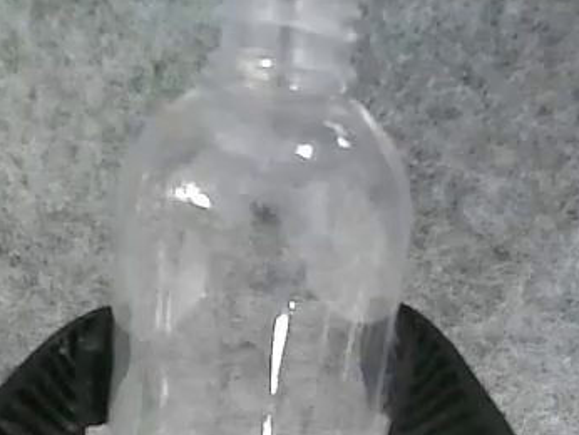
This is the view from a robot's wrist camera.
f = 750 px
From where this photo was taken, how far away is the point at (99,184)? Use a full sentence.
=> Along the camera's viewing axis, the point at (99,184) is 14.6 centimetres out.
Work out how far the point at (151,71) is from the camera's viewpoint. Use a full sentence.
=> The point at (151,71) lies at roughly 13.6 centimetres from the camera.
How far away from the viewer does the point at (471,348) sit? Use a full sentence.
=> From the lens, the point at (471,348) is about 16.2 centimetres away.
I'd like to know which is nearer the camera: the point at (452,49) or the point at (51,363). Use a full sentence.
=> Comparing the point at (452,49) with the point at (51,363), the nearer to the camera is the point at (51,363).
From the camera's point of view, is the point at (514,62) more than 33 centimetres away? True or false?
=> false
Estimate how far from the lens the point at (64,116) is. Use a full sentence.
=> The z-distance from the camera to the point at (64,116) is 14.0 centimetres.
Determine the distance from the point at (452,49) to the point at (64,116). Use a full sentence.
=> The distance from the point at (452,49) to the point at (64,116) is 7.2 centimetres.
